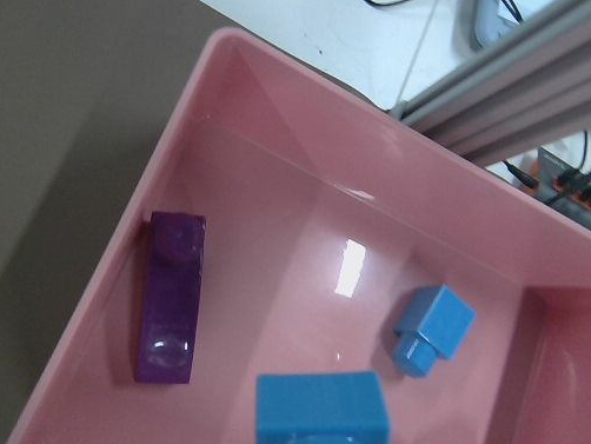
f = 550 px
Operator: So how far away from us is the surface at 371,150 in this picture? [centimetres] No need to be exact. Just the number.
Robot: 33
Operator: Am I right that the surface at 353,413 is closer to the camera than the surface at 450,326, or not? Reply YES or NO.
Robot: YES
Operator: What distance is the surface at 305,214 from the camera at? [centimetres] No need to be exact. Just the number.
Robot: 38
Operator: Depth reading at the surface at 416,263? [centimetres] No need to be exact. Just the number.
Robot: 40
